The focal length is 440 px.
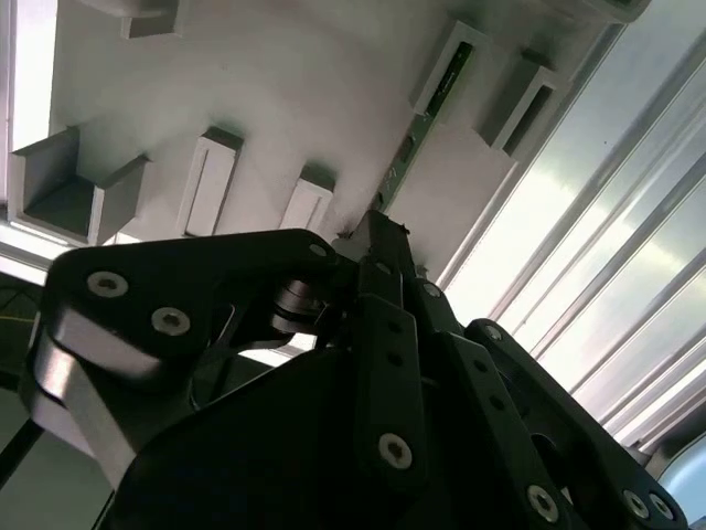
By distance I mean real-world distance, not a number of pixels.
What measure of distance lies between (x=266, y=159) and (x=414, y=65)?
0.260ft

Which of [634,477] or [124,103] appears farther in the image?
[124,103]

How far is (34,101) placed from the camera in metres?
0.205

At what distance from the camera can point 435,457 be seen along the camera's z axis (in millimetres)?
77

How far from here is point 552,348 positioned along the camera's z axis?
270 millimetres

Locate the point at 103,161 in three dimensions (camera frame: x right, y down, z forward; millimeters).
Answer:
(-122, -49, 214)

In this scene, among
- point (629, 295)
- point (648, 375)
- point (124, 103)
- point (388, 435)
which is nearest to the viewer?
point (388, 435)

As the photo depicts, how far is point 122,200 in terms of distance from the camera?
201 mm

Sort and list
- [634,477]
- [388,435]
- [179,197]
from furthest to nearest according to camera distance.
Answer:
[179,197] > [634,477] > [388,435]

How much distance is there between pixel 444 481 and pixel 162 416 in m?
0.048

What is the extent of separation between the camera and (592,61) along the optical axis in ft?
0.611

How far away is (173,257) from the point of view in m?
0.088

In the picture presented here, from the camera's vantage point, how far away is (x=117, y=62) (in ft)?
0.618

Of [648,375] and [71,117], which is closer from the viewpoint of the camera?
[71,117]

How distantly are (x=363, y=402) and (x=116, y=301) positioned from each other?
0.044 metres

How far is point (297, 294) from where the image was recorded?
11.3 cm

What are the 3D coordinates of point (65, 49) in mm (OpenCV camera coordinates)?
(-124, -92, 187)

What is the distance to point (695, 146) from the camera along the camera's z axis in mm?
203

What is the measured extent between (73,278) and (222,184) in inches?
5.54

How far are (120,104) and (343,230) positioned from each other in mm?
119

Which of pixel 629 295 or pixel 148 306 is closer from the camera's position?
pixel 148 306

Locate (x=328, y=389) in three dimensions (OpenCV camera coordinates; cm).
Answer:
(-0.4, 2.4, 8.1)

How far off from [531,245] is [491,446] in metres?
0.181
